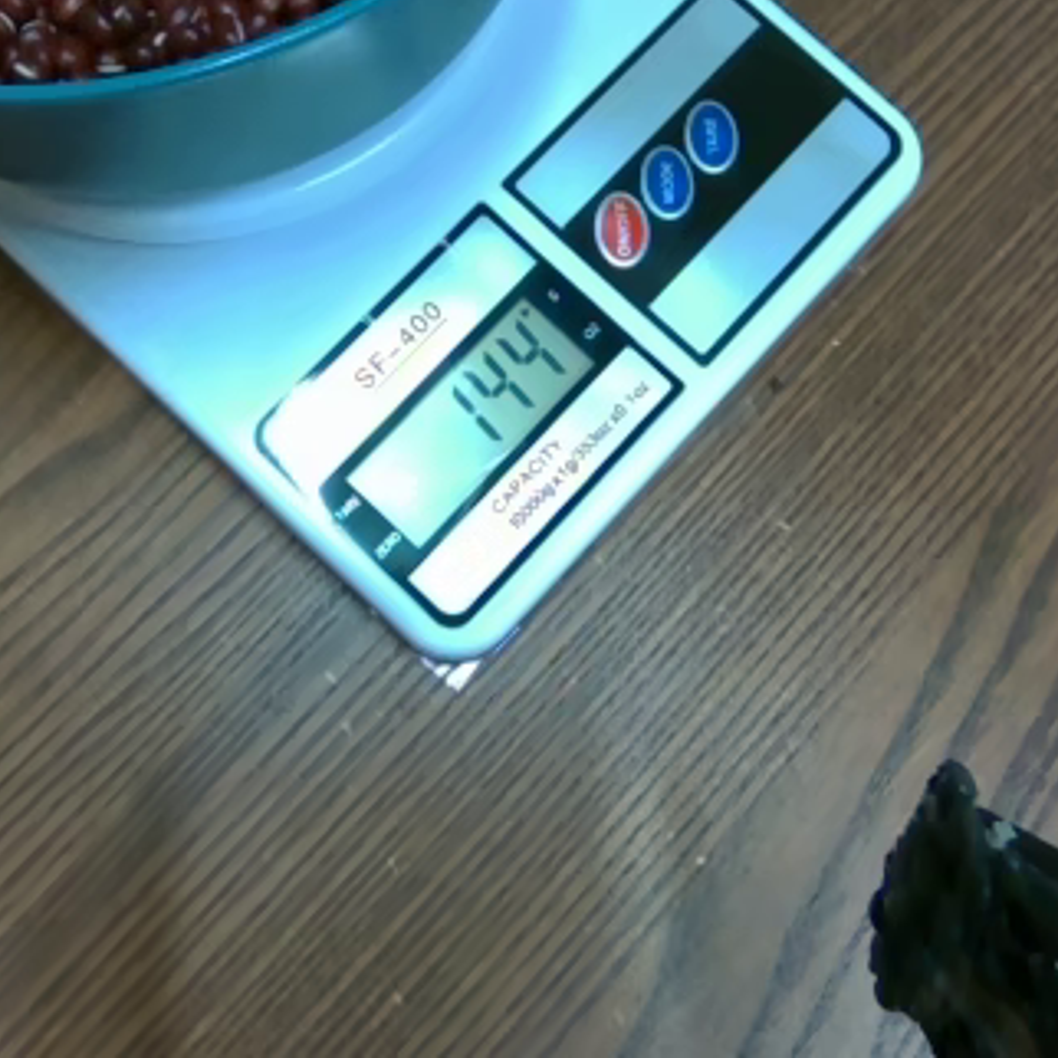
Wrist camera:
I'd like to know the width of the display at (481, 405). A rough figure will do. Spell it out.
Two centimetres.
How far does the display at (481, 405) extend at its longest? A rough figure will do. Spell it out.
Five centimetres.
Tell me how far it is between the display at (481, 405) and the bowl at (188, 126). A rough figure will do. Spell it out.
Eight centimetres.
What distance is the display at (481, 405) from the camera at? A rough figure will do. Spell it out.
Twenty-one centimetres.
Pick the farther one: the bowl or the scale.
The scale.
